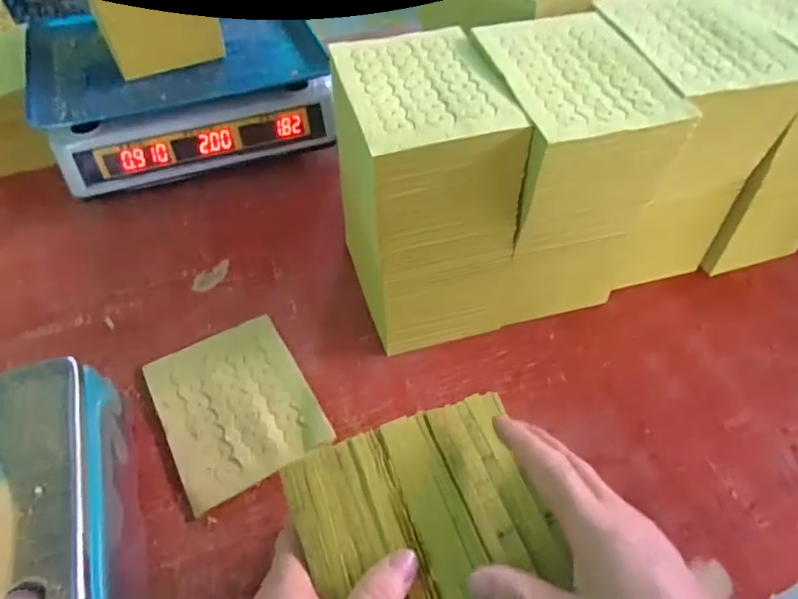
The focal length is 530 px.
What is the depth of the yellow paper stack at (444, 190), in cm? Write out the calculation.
Endpoints: (421, 32), (448, 341)
True size ≈ 28.5 cm
Size in pixels = √((448 − 421)² + (341 − 32)²) = 310 px
Distance from the camera = focal length × true size / size in pixels = 530 × 28.5 / 310 = 48.7 cm
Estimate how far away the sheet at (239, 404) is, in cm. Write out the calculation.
Endpoints: (168, 447), (302, 373)
True size ≈ 13.7 cm
Size in pixels = √((302 − 168)² + (447 − 373)²) = 153 px
Distance from the camera = focal length × true size / size in pixels = 530 × 13.7 / 153 = 47.5 cm
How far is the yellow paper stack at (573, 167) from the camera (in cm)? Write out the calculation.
Endpoints: (584, 13), (584, 307)
True size ≈ 27.9 cm
Size in pixels = 307 − 13 = 294 px
Distance from the camera = focal length × true size / size in pixels = 530 × 27.9 / 294 = 50.3 cm
